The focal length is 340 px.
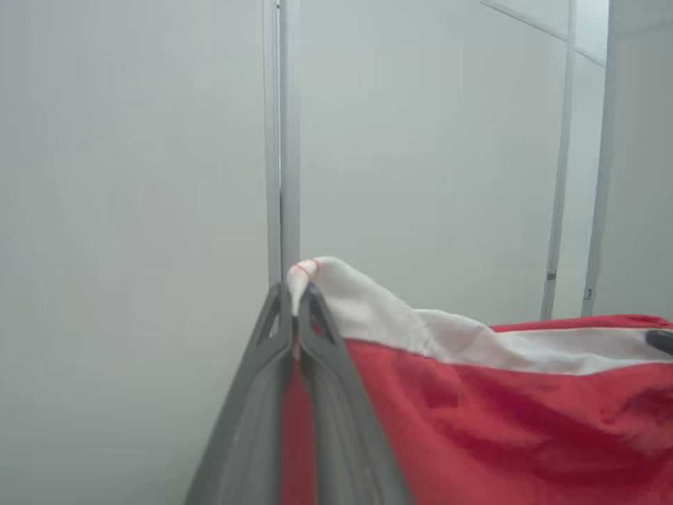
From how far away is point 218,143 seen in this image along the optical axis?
59.7 cm

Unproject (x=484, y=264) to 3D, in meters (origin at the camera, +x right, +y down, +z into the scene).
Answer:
(0.419, 0.034, 1.027)

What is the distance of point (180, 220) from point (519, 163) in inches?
38.51

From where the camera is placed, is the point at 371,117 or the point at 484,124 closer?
the point at 371,117

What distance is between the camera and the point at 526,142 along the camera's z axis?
3.573 ft

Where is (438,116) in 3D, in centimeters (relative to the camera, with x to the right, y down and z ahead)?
(24.9, -33.6, 89.0)

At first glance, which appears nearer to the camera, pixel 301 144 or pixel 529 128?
pixel 301 144

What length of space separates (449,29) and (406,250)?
556 millimetres

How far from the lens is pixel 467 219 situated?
38.49 inches

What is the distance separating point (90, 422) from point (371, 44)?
2.968 ft

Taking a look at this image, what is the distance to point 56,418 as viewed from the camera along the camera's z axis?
47.5 cm

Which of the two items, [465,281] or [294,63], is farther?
[465,281]

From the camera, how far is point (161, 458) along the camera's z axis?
1.858 feet

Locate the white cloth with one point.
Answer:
[343,294]

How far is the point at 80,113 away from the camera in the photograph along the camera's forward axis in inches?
18.74

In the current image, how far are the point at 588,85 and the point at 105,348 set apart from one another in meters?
1.518

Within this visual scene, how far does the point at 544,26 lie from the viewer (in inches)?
43.62

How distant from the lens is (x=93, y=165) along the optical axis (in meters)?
0.492
